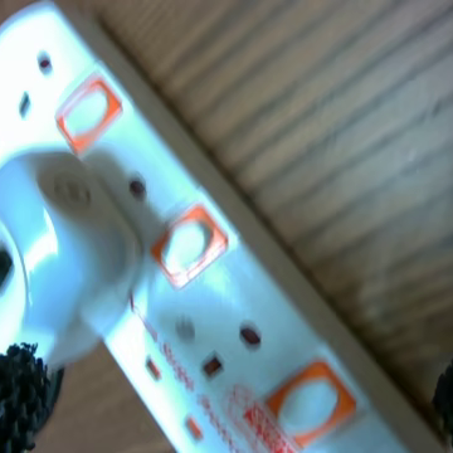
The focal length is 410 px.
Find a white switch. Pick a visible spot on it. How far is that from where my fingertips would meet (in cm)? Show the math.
Where the fingertips would meet: pixel (250, 374), depth ≈ 9.5 cm
White switch: pixel (310, 403), depth ≈ 10.7 cm
Ahead = object depth - fingertip depth = 10.7 - 9.5 = 1.2 cm
Right of the fingertips ≈ 1.5 cm
Down from the fingertips ≈ 1.2 cm
Distance = √(ahead² + right² + down²) = √(1.2² + 1.5² + 1.2²) = 2.3 cm
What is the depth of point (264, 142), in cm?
12.7
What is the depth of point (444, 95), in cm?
10.1
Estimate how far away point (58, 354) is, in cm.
11.8
